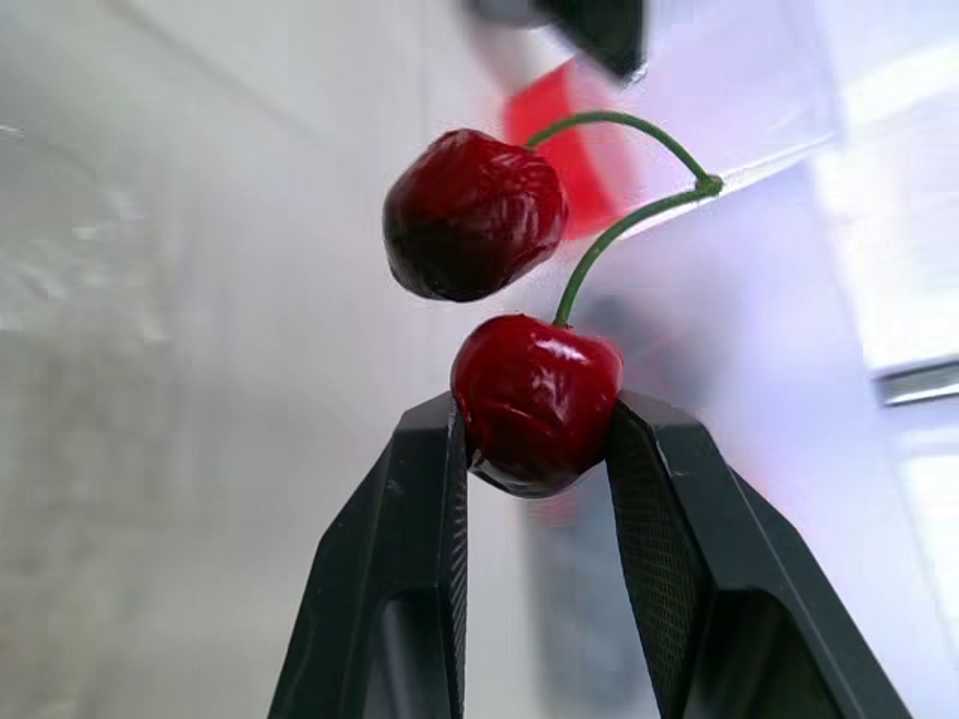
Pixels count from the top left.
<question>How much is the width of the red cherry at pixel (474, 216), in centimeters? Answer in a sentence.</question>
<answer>The breadth of the red cherry at pixel (474, 216) is about 3.3 centimeters.</answer>
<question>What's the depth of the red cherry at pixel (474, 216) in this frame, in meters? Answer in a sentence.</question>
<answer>The depth of the red cherry at pixel (474, 216) is 0.093 meters.</answer>
